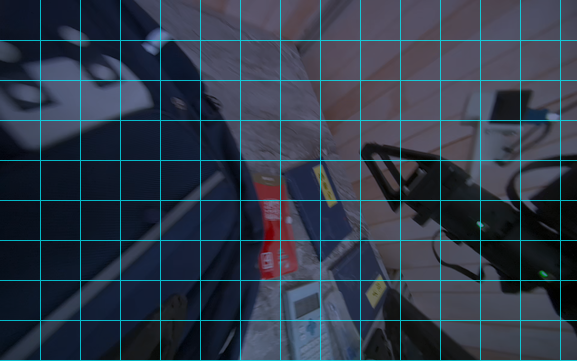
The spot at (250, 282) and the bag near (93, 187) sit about 17.4 cm from each other.
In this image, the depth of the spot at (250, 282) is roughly 23.3 cm.
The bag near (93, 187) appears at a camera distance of 17.8 cm.
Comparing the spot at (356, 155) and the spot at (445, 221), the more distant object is the spot at (356, 155).
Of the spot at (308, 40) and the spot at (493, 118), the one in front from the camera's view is the spot at (493, 118).
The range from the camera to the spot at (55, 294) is 14.8 cm.
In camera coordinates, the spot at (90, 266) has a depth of 16.3 cm.
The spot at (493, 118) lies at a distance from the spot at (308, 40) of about 58.6 cm.
